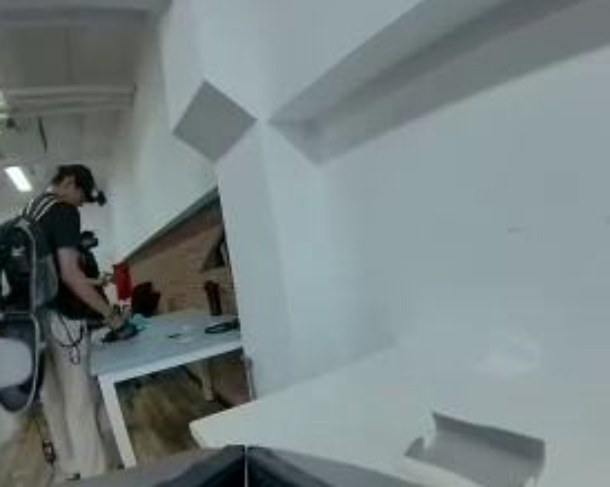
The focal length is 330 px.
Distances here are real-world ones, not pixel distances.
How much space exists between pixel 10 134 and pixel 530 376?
4.49m

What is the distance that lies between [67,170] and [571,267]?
6.048 ft

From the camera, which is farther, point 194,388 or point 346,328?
point 194,388

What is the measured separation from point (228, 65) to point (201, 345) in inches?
42.34

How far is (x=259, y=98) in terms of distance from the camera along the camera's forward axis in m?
1.03

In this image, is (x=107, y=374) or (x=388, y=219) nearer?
(x=388, y=219)

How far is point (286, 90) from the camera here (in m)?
0.93

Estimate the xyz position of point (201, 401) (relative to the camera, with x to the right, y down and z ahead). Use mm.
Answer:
(-798, 1244, 2371)

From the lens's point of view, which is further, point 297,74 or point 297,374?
point 297,374

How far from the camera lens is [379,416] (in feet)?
1.77

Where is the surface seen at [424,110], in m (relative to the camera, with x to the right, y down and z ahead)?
(0.286, -0.318, 0.776)

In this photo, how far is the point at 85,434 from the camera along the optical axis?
131.5cm

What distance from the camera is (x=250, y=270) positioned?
1197 mm

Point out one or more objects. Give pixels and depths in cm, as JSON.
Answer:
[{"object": "case", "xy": [477, 454], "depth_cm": 35.9}]

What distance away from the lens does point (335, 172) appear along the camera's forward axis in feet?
3.44

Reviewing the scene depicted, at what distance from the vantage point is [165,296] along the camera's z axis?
10.214ft

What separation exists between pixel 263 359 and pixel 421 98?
969mm

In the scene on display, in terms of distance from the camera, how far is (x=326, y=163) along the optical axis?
42.61 inches
